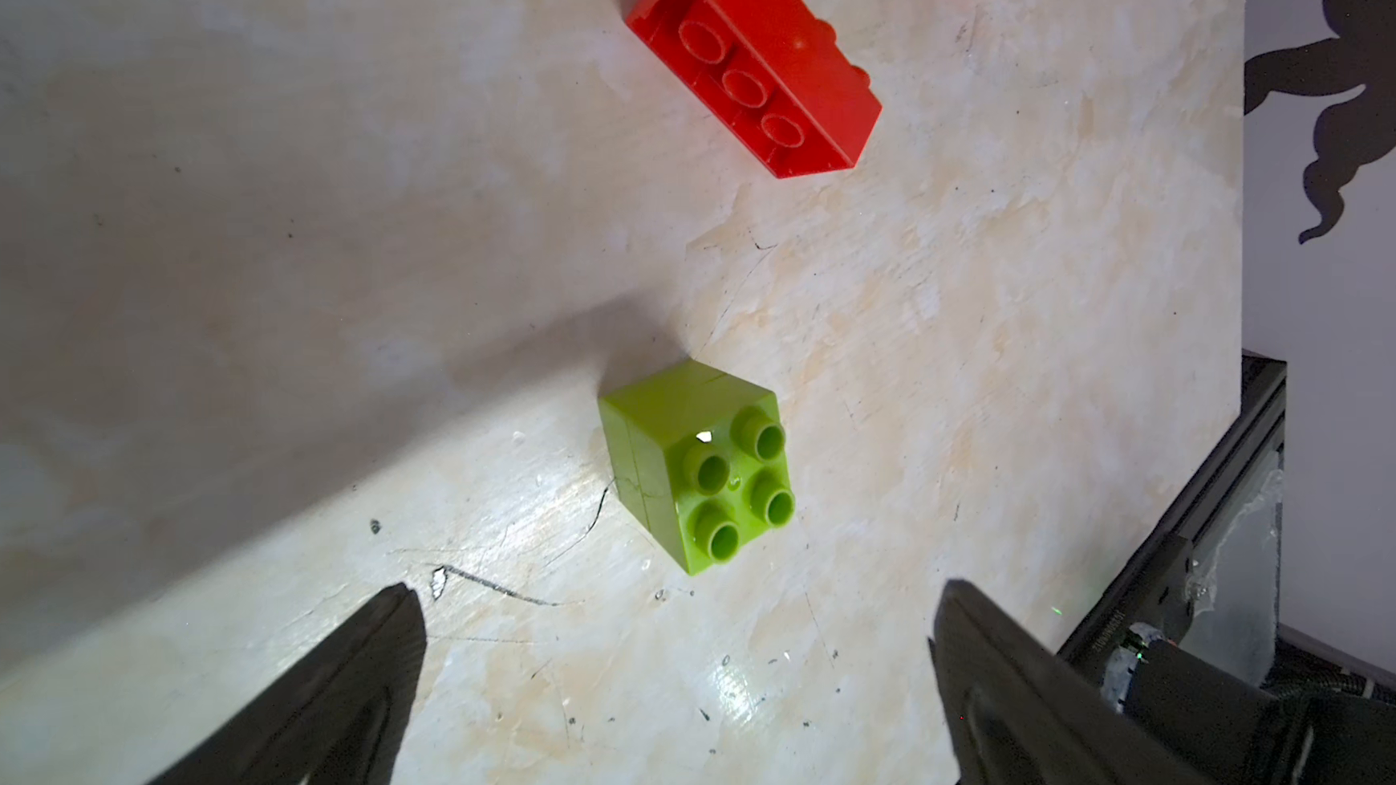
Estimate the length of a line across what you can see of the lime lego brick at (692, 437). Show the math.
Real span ≈ 4.8 cm
Edges: (664, 370), (740, 546)
Span in pixels = √((740 − 664)² + (546 − 370)²) = 192 px
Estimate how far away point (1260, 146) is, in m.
0.417
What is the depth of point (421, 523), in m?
0.129
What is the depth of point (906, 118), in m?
0.199
